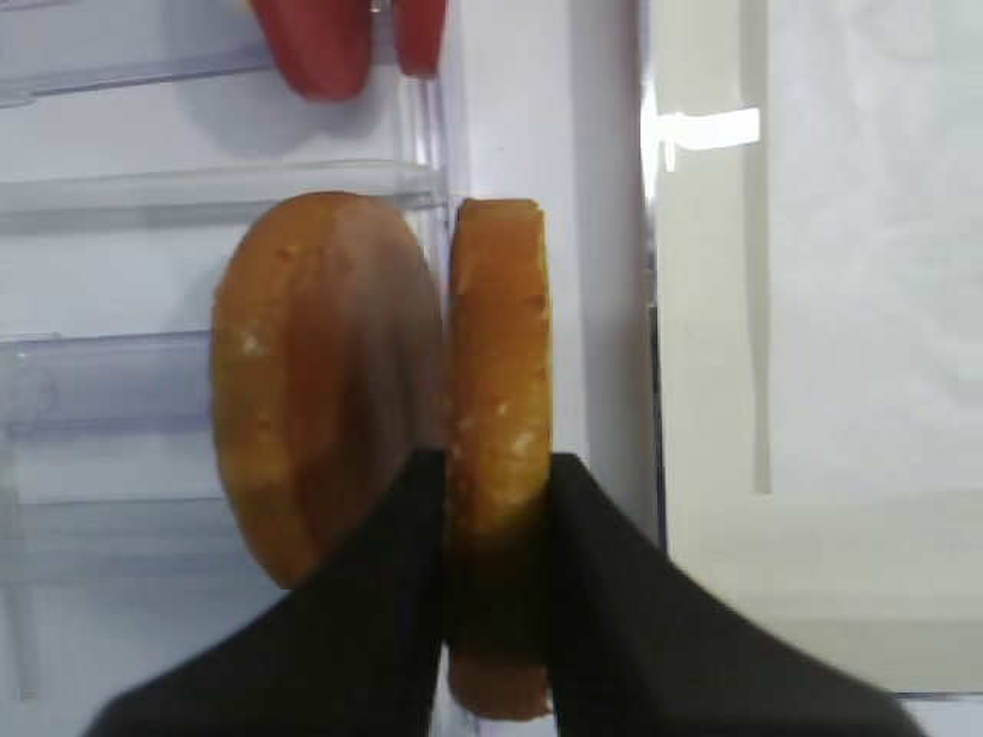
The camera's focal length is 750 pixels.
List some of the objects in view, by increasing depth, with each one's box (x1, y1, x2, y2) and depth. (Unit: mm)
red plastic object: [252, 0, 373, 101]; 184 mm
clear plastic container: [0, 0, 447, 737]; 250 mm

